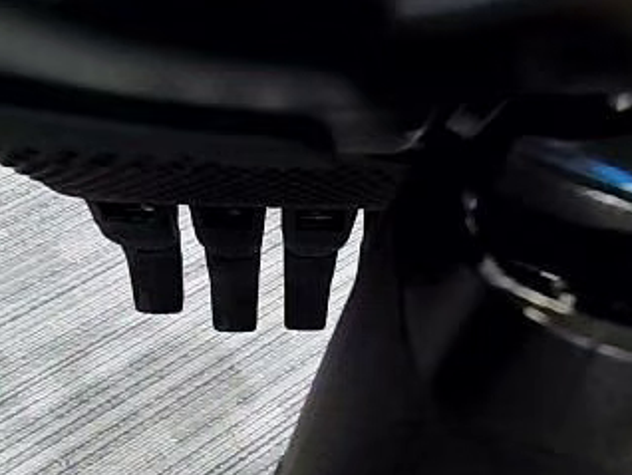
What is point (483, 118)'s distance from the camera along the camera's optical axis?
7.2 cm

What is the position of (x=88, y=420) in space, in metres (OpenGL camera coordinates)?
(-0.221, -0.177, -0.561)

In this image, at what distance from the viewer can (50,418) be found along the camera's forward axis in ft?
1.826

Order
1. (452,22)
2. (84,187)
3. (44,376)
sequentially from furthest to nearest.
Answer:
(44,376) → (84,187) → (452,22)

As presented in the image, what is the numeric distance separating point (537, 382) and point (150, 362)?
565 mm

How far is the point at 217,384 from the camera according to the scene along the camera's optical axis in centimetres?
58.7

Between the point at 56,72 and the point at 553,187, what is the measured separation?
0.182 ft

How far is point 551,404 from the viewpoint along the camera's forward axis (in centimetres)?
7.0

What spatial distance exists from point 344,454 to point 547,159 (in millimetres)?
49

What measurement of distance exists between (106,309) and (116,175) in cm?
56.7

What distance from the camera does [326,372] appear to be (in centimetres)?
9.4

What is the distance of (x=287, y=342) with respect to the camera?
606 millimetres

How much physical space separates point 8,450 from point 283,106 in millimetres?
596

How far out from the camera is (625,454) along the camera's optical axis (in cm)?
7.1

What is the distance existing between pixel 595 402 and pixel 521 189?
0.026 m

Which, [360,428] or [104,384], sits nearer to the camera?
[360,428]

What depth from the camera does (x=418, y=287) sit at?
0.077 m

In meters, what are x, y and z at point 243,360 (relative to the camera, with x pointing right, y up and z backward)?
(-0.074, -0.125, -0.599)

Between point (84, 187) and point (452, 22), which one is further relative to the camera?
point (84, 187)

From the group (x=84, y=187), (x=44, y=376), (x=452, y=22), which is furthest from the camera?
(x=44, y=376)

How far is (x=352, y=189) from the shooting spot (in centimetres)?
8.6

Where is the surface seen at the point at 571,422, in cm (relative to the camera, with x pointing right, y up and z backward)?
(3.0, -2.2, -7.0)

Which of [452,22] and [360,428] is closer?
[452,22]
